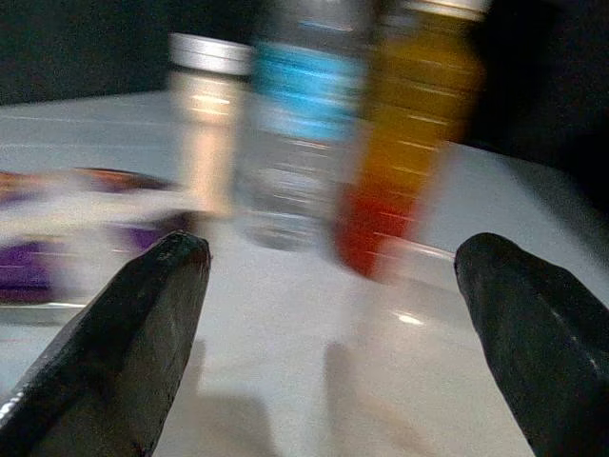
Question: What's the camera depth reading for the point at 476,270? (Unit: cm)
Answer: 9.2cm

Question: Distance from the point at 476,270 to the point at 212,193? (Unit: cm)
Answer: 22.8cm

Question: How far from the camera would you say the point at 212,193 is? (Unit: cm)
Answer: 28.9cm

Question: Can you estimate how far the point at 65,275 is from the point at 290,432? (Unit: cm)
Answer: 13.6cm

